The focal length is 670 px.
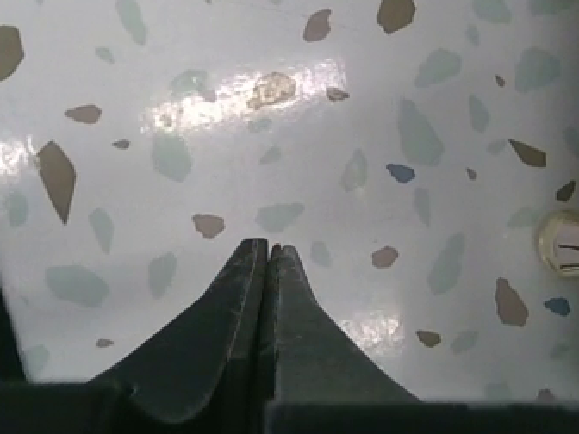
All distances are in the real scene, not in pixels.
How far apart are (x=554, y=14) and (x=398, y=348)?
14.4 centimetres

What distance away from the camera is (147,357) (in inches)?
3.43

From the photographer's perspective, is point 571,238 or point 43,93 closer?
point 43,93

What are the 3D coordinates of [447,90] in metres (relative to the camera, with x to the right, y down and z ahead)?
(0.060, -0.048, 0.250)

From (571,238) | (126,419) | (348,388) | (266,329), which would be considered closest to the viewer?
(126,419)

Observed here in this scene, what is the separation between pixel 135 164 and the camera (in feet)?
0.749

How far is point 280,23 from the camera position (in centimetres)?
23.5

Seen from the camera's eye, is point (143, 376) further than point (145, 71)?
No

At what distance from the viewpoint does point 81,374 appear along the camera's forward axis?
9.06 inches

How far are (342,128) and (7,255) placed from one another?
4.77 inches

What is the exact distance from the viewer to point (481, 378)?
0.262 metres

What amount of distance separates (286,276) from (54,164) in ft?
0.430

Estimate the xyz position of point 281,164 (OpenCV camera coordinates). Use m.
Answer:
(-0.003, -0.019, 0.239)

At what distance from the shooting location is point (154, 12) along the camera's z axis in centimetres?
22.6

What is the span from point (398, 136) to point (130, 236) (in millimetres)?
103

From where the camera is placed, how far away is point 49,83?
0.220m

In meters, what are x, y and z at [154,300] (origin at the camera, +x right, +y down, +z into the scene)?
(-0.046, 0.028, 0.233)

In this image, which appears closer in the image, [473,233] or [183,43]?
[183,43]

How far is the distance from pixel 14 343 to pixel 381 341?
0.126 m

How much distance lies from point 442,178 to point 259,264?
14.1 cm

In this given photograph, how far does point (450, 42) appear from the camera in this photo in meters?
0.249

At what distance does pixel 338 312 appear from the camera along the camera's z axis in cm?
24.8

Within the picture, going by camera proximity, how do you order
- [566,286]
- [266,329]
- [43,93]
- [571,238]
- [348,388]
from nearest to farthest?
1. [348,388]
2. [266,329]
3. [43,93]
4. [571,238]
5. [566,286]
